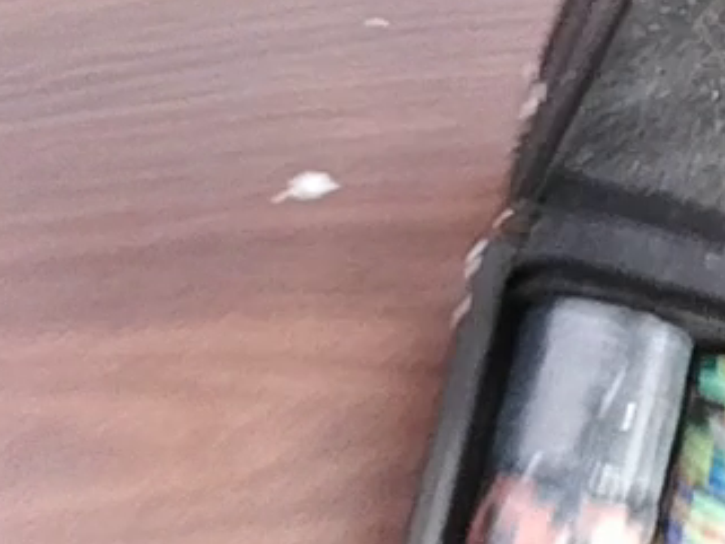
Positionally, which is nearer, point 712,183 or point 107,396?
point 712,183

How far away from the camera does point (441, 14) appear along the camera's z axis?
0.649ft

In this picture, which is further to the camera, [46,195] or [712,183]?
[46,195]

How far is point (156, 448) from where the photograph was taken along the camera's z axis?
184 millimetres

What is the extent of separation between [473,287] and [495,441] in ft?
0.106

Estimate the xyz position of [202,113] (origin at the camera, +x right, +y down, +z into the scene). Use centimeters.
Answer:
(-4.2, -4.1, 19.4)

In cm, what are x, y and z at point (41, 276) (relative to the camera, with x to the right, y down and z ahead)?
(-8.5, 0.2, 18.9)

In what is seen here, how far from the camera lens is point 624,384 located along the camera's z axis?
145 mm

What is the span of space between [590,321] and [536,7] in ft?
0.320

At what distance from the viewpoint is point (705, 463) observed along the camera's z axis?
0.151m

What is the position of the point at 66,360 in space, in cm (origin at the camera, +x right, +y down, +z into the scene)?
(-7.7, 2.3, 18.6)

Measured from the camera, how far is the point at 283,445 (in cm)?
18.4

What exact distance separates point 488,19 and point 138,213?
0.351ft

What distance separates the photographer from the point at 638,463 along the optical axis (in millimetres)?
142

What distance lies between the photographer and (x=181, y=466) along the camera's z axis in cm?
18.3

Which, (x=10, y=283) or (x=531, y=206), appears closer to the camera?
(x=531, y=206)

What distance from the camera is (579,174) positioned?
0.148m

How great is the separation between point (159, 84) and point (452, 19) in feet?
0.267

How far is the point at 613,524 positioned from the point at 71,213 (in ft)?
0.495

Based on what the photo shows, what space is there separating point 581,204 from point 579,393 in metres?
0.038

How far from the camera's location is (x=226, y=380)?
18.6 cm
